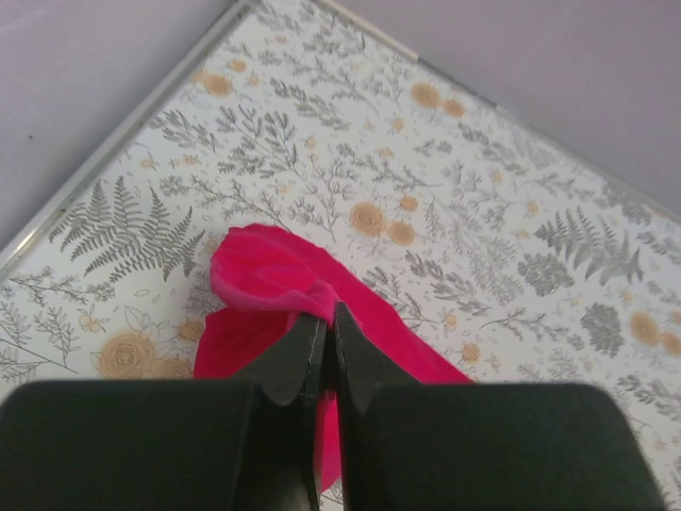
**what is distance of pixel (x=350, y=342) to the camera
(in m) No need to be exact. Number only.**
0.10

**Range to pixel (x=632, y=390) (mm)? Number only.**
457

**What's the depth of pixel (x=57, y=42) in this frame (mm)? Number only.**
319

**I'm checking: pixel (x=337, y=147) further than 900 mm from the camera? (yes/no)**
No.

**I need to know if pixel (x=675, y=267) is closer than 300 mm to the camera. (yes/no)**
No.

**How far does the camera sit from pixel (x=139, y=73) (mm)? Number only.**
435

